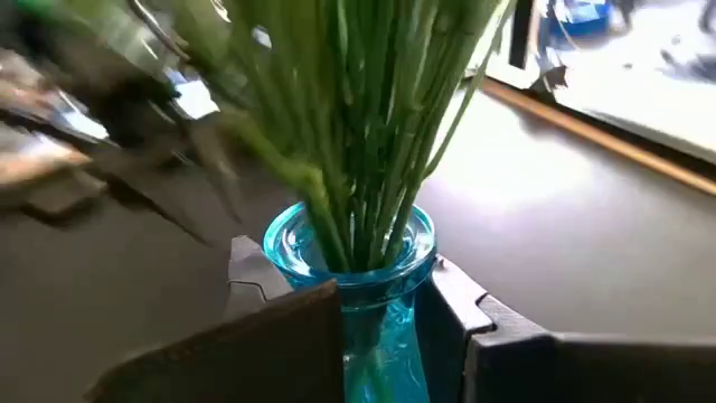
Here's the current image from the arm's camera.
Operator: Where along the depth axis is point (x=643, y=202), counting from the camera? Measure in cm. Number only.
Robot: 30.8
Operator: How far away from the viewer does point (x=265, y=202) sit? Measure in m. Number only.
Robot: 0.369
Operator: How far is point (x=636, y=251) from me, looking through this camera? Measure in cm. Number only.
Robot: 26.8
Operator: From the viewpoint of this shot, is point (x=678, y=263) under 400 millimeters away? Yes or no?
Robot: yes
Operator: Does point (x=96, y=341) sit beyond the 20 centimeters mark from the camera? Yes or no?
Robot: yes
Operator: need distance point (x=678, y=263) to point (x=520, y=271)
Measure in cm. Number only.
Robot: 10.9
